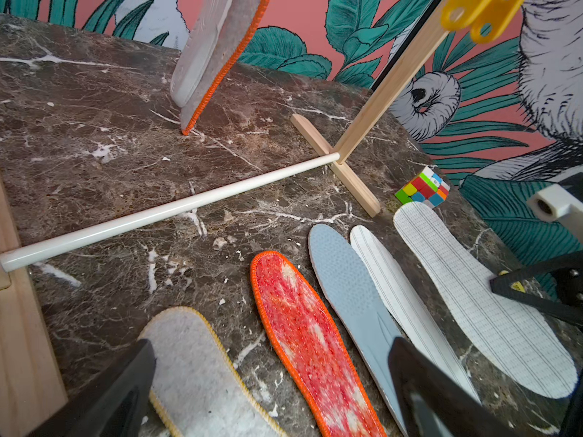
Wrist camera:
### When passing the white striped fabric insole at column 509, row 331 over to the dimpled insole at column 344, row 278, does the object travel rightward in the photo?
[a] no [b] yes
[a] no

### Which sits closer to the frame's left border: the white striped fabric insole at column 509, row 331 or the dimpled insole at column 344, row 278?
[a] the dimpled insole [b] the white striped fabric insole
[a] the dimpled insole

